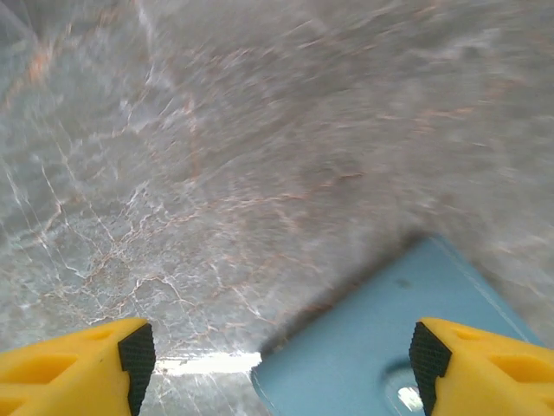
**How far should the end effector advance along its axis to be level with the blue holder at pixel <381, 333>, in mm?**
Around 35 millimetres to go.

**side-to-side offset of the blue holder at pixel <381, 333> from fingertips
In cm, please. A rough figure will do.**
4 centimetres right, approximately.

